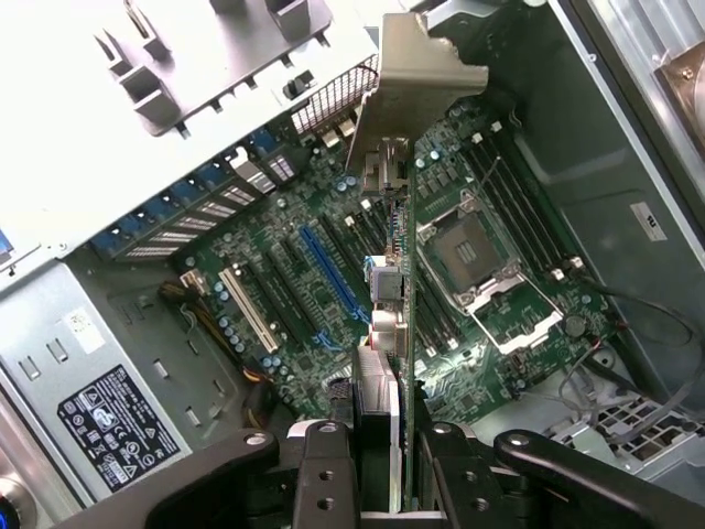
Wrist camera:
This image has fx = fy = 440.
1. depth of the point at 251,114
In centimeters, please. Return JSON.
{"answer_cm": 24.9}
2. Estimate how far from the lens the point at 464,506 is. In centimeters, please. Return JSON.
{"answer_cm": 8.0}
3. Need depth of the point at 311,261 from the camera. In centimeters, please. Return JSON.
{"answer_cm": 40.2}
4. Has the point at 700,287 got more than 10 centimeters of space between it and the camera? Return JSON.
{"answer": true}
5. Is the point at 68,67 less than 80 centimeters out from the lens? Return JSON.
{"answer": true}
